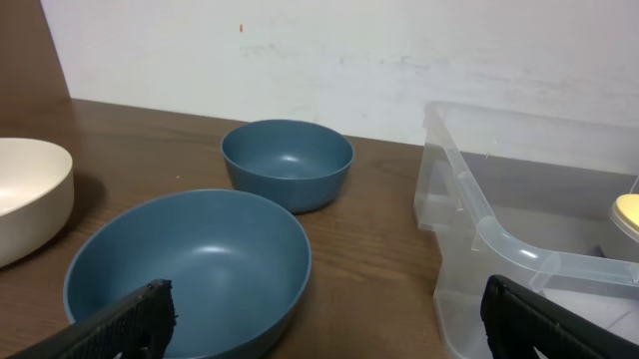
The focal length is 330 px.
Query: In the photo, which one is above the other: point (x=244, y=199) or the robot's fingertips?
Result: In the photo, point (x=244, y=199) is above the robot's fingertips.
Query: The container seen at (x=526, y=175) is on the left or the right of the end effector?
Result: Relative to my fingers, the container seen at (x=526, y=175) is on my right.
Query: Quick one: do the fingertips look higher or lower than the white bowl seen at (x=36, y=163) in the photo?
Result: The fingertips are lower in the photo.
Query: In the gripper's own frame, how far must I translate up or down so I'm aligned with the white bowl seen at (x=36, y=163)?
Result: In the end effector's frame, the vertical correction needed to align with the white bowl seen at (x=36, y=163) is 0.064 m down.
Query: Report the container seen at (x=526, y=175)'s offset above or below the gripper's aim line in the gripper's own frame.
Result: The up/down move of the end effector in its own frame that lines it up with the container seen at (x=526, y=175) is 0.106 m down.
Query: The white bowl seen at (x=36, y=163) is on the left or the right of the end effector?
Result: Relative to my fingers, the white bowl seen at (x=36, y=163) is on my left.
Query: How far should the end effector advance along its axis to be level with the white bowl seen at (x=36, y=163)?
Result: For the fingertips to be even with the white bowl seen at (x=36, y=163), the arm must advance 0.248 m.
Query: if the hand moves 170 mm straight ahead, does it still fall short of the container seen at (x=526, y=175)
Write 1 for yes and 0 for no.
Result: 1
